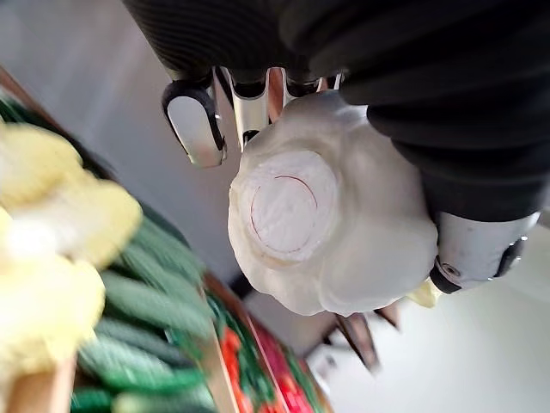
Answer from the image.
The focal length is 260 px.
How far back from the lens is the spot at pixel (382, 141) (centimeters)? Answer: 7.7 cm
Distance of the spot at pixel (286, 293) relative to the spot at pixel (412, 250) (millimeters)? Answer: 46 mm
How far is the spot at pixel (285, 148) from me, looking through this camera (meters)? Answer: 0.094 m
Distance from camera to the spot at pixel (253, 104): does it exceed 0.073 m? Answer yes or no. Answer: Yes
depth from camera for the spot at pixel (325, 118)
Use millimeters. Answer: 88 mm
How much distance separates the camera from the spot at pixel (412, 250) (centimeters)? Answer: 7.9 cm
